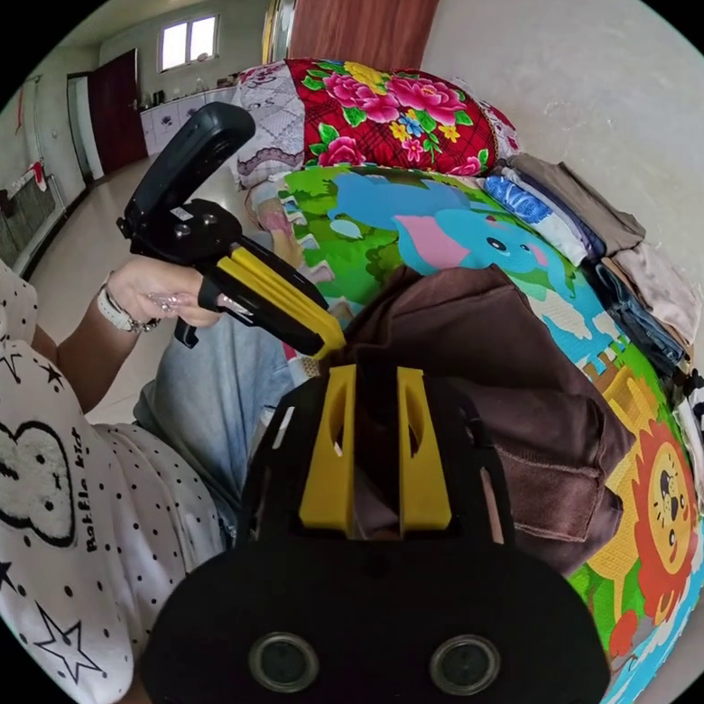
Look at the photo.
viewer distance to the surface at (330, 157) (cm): 58
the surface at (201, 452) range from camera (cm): 35
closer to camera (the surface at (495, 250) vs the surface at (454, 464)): surface at (454, 464)
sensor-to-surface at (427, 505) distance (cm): 6
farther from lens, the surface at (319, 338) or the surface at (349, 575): surface at (319, 338)
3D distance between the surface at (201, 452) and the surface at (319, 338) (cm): 35
